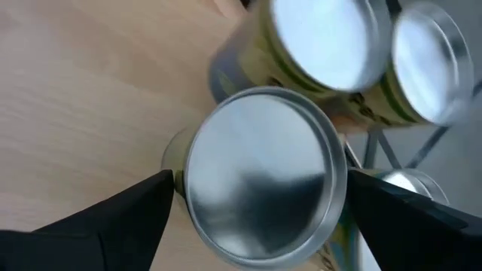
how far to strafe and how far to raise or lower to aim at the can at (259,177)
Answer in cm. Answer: left 0.2 centimeters; up 0.3 centimeters
